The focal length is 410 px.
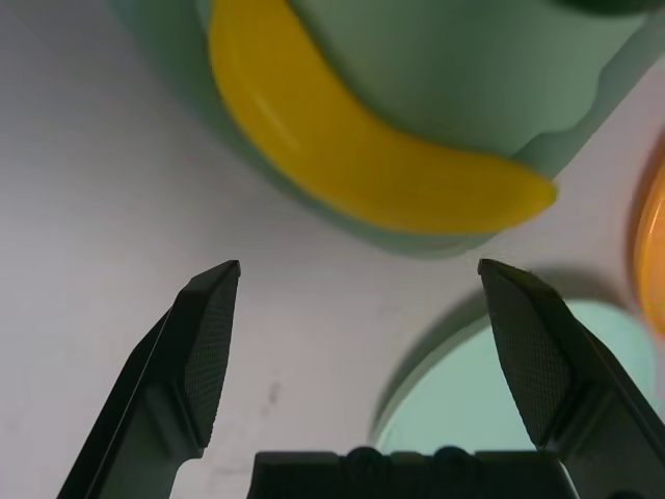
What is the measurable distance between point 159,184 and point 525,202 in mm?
161

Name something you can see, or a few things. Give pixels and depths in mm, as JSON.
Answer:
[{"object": "mint plate", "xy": [489, 406], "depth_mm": 252}, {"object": "banana", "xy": [352, 156], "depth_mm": 170}]

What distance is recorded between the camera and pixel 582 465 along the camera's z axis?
0.261ft

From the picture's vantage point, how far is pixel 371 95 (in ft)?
0.573

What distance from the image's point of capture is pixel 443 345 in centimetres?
23.3

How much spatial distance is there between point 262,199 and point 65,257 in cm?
8.8

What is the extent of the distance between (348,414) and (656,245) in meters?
0.199

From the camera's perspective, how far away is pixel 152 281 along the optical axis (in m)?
0.186

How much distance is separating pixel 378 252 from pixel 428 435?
125 mm

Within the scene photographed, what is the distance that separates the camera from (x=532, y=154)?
0.664 ft

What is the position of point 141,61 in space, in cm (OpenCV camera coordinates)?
(-7.1, -7.2, 15.5)

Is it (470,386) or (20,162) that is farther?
(470,386)

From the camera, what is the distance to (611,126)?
20.6cm

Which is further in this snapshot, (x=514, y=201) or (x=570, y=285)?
(x=570, y=285)

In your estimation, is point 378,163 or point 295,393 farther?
point 295,393

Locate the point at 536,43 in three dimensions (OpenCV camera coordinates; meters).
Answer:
(0.095, -0.093, 0.183)

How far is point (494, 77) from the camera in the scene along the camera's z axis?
7.27 inches

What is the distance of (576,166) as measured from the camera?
210 millimetres
